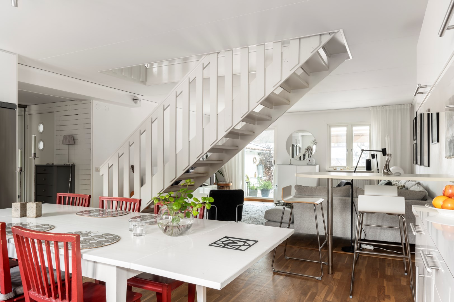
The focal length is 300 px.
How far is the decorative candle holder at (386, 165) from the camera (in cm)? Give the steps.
Edges: (386, 153), (387, 174)
Actual size ≈ 20.6 cm
Size in pixels = √((387 − 386)² + (174 − 153)²) = 21 px
Depth = focal length × actual size ÷ size in pixels = 300 × 20.6 ÷ 21 = 294.3 cm
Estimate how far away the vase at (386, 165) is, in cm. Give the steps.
Edges: (387, 153), (387, 174)
Actual size ≈ 20.6 cm
Size in pixels = 174 − 153 = 21 px
Depth = focal length × actual size ÷ size in pixels = 300 × 20.6 ÷ 21 = 294.3 cm
